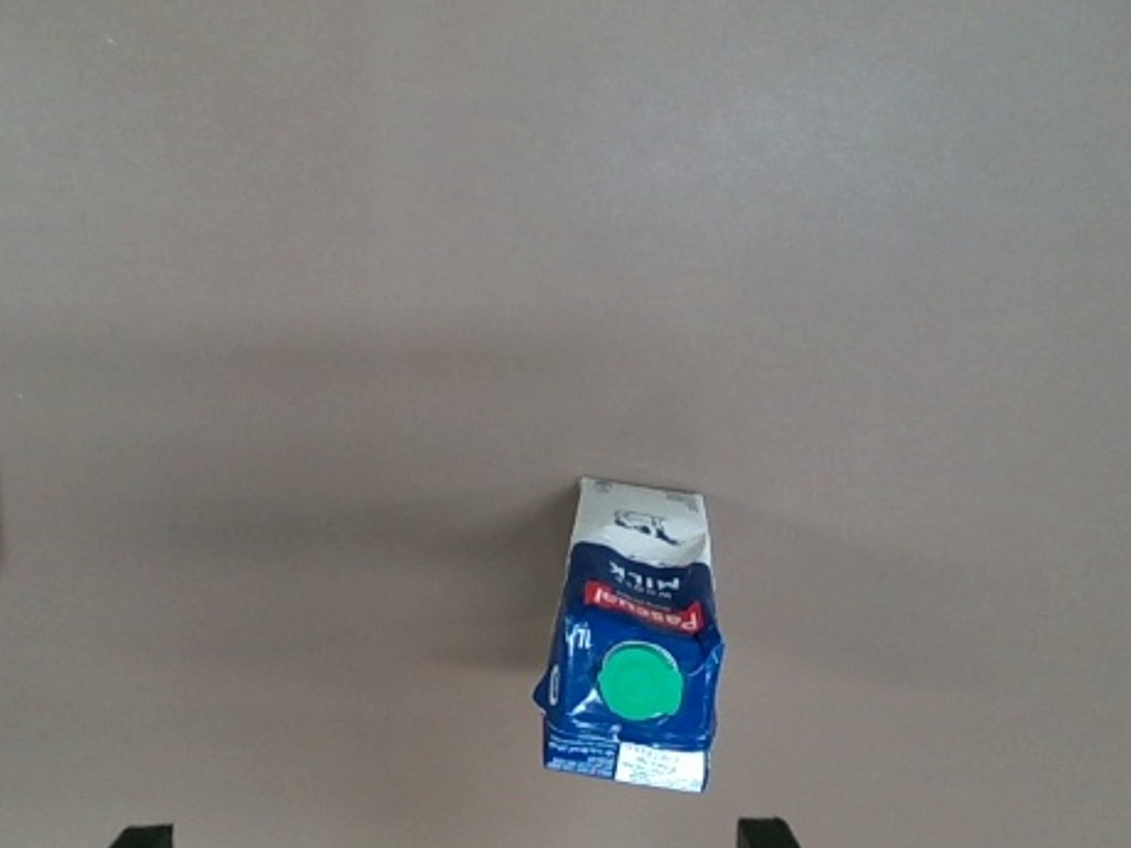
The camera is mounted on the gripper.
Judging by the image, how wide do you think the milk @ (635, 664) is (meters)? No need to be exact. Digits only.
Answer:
0.07
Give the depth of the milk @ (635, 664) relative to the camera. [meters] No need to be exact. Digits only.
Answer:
0.40
